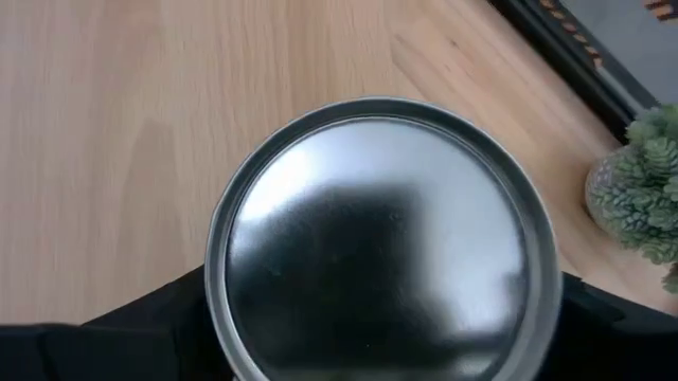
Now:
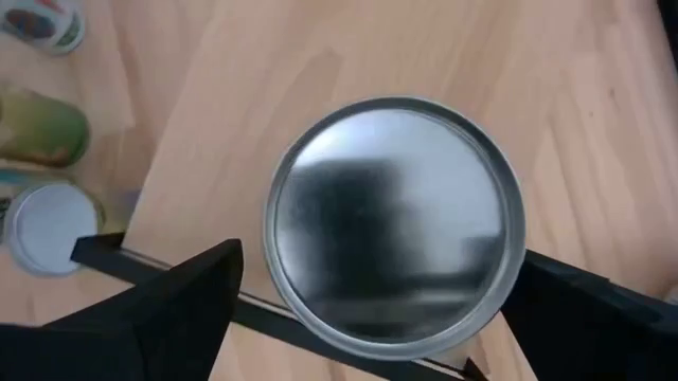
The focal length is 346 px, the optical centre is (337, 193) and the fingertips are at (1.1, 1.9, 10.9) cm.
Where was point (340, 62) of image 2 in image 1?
[170, 132]
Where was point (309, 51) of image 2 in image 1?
[130, 131]
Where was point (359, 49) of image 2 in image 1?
[183, 105]
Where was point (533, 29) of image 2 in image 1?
[345, 12]
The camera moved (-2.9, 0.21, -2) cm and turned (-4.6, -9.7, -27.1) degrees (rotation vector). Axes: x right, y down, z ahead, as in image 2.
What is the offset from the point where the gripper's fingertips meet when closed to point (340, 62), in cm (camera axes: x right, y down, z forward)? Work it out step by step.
Match in image 1: (170, 132)
Lens distortion: small
Without the rotation = (170, 132) rotated by (4.6, 9.7, 27.1) degrees = (282, 54)
Shift in x = 282 − 340 = -58 px
Pixels from centre = 282 − 337 = -55 px
Depth = (focal length × move right − pixels from centre × move ahead) ÷ shift = (346 × (-2.9) − (-55) × (-2)) ÷ (-58) = (-1003.4 − 110) ÷ (-58) = -1113.4 ÷ (-58) = 19.2 cm
Right of the camera = (x − centre x) × depth ÷ focal length = (340 − 337) × 19.2 ÷ 346 = 0.2 cm
Down from the camera = (y − centre y) × depth ÷ focal length = (62 − 193) × 19.2 ÷ 346 = -7.3 cm
From the fingertips = (right, down, depth) − fingertips = (0.2, -7.3, 19.2) − (1.1, 1.9, 10.9) = (-0.9, -9.2, 8.3) cm
Between the fingers? no
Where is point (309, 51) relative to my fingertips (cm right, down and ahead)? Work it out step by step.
Match in image 1: (130, 131)
Lens distortion: small
Without the rotation = (130, 131) rotated by (4.6, 9.7, 27.1) degrees = (250, 37)
Shift in x = 250 − 309 = -59 px
Pixels from centre = 250 − 337 = -87 px
Depth = (focal length × move right − pixels from centre × move ahead) ÷ shift = (346 × (-2.9) − (-87) × (-2)) ÷ (-59) = (-1003.4 − 174) ÷ (-59) = -1177.4 ÷ (-59) = 20.0 cm
Right of the camera = (x − centre x) × depth ÷ focal length = (309 − 337) × 20.0 ÷ 346 = -1.6 cm
Down from the camera = (y − centre y) × depth ÷ focal length = (51 − 193) × 20.0 ÷ 346 = -8.2 cm
From the fingertips = (right, down, depth) − fingertips = (-1.6, -8.2, 20.0) − (1.1, 1.9, 10.9) = (-2.7, -10.1, 9.1) cm
Between the fingers? no
